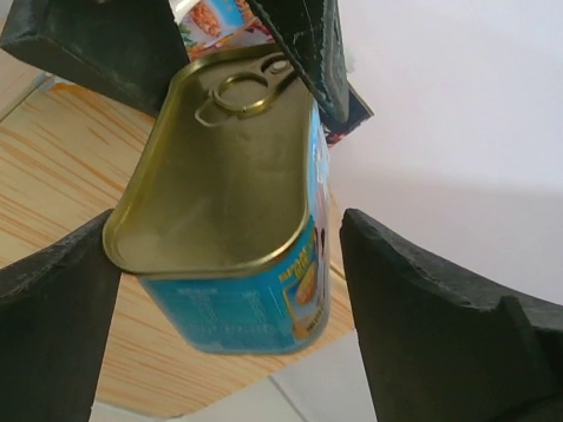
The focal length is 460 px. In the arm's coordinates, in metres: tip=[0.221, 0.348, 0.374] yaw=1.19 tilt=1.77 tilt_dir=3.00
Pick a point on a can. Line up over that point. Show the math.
Can: at (218, 219)
Going straight down, the gripper lands at: (231, 219)
Gap right in the picture ≈ -0.018 m
Gap up in the picture ≈ -0.025 m
Picture right, in the arm's axes = (cos(yaw), sin(yaw)) = (cos(1.19), sin(1.19)) = (0.372, 0.928)
Picture up, in the arm's axes = (-sin(yaw), cos(yaw)) = (-0.928, 0.372)
Move = gap right × picture right + gap up × picture up = -0.018 × (0.372, 0.928) + (-0.025) × (-0.928, 0.372) = (0.017, -0.026) m
Goal = tip + move = (0.221, 0.348) + (0.017, -0.026) = (0.238, 0.322) m
Distance to move = √(0.017² + (-0.026)²) = 0.031 m
Lined up before moving (within 0.02 m)? 0.031 ≥ 0.02, so no
